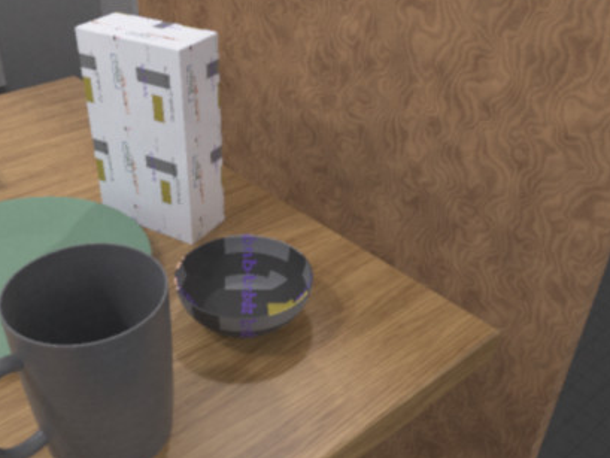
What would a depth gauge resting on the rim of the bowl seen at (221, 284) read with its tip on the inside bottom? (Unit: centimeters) 3.4
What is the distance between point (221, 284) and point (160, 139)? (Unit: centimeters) 12.8
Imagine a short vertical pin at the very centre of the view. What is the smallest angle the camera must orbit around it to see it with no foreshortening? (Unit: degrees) 33
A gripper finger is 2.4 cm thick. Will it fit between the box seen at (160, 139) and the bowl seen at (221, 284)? Yep.
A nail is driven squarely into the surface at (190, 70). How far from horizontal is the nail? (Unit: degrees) 0
